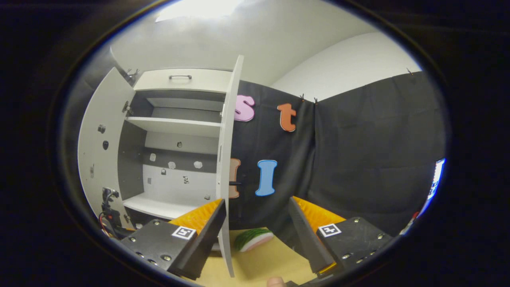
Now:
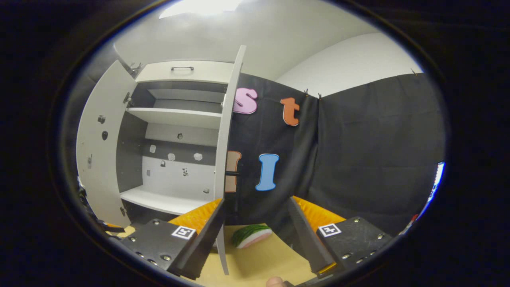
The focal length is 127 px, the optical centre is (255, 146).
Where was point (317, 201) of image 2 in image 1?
[317, 202]
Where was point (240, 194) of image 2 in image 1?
[241, 200]
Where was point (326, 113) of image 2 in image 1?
[322, 118]
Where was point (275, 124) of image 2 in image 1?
[273, 131]
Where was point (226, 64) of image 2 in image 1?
[224, 73]
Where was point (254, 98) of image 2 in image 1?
[251, 105]
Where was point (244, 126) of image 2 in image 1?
[243, 134]
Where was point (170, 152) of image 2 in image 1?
[170, 161]
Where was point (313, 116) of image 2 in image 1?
[309, 121]
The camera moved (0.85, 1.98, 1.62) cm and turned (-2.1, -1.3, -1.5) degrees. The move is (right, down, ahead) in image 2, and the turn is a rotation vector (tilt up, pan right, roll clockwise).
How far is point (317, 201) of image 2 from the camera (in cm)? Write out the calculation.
Same point in image 1: (317, 202)
Lens distortion: too large to triangulate
Depth by eye ≈ 87.8 cm
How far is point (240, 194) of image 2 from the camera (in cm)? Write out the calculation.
Same point in image 1: (241, 200)
Lens distortion: too large to triangulate
Depth by eye ≈ 83.3 cm
